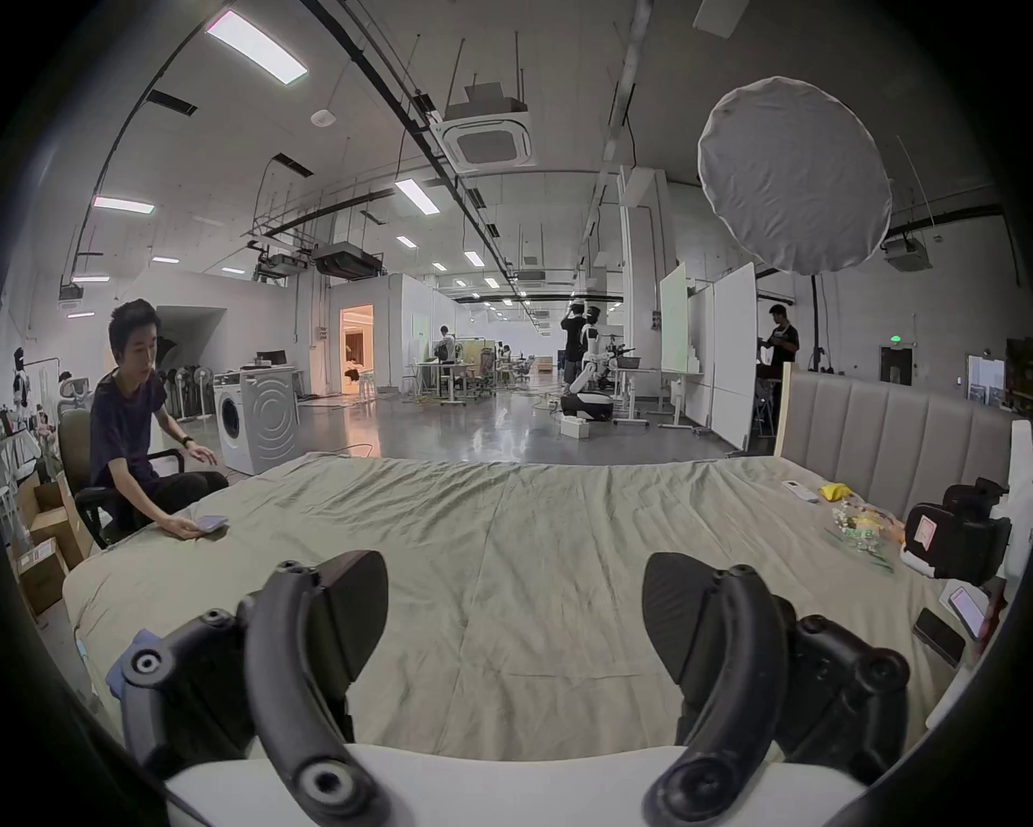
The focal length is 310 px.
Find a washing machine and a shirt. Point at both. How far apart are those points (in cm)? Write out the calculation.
Washing machine: pixel (256, 412), depth ≈ 184.8 cm
Shirt: pixel (575, 323), depth ≈ 418.1 cm
Gap in the image plane ≈ 316.0 cm
Depth gap = 418.1 − 184.8 = 233.3 cm
Straight-line distance = √(gap in the image plane² + depth gap²) = √(316.0² + 233.3²) = 392.8 cm
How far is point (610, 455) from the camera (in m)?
2.667
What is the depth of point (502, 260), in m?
7.387
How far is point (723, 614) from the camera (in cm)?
5.5
